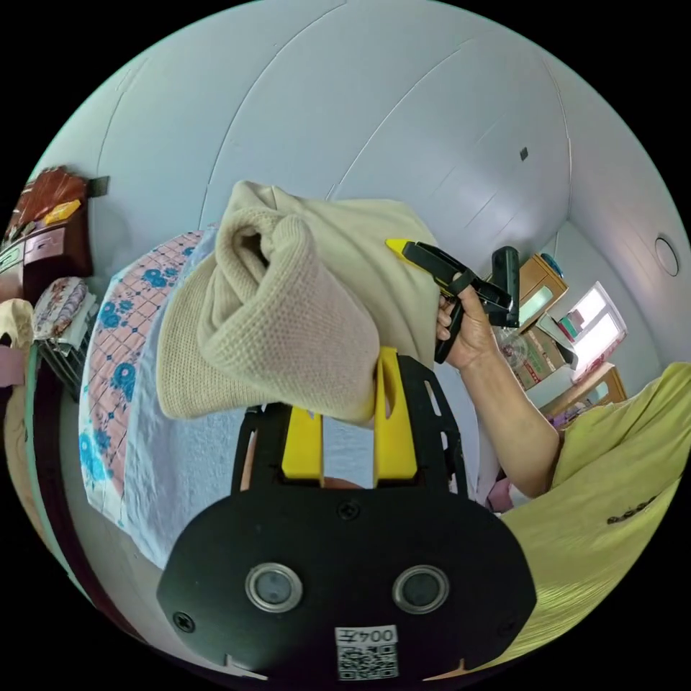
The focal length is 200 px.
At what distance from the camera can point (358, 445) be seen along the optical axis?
0.478 meters

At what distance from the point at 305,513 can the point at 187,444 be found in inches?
15.40

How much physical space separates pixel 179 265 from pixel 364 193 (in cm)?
100.8

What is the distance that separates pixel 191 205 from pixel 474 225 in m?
2.095

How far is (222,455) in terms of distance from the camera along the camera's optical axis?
0.311 metres

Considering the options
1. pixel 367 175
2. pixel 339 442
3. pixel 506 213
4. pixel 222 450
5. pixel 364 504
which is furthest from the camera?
pixel 506 213

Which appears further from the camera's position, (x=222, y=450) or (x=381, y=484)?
(x=222, y=450)

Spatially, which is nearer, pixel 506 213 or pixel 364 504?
pixel 364 504

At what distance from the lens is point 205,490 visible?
0.833 ft

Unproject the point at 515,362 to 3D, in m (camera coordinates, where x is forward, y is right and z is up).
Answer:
(2.011, 2.063, -0.136)

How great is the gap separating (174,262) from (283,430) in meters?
0.737

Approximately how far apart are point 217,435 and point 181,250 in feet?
2.066

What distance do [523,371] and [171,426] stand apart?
10.923 ft

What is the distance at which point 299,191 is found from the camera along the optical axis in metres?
0.831

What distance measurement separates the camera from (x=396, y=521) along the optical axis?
0.043 m

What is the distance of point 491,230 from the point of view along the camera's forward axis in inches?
60.55

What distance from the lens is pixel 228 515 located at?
4.1cm

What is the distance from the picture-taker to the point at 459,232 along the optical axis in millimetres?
1462

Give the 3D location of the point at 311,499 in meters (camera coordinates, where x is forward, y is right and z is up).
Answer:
(0.048, -0.010, -0.041)

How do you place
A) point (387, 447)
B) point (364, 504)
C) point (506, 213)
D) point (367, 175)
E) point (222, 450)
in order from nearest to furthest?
point (364, 504) < point (387, 447) < point (222, 450) < point (367, 175) < point (506, 213)

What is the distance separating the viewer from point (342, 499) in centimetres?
4.8

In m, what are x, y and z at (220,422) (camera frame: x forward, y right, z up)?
(0.344, -0.253, -0.140)

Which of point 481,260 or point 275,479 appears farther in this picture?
point 481,260
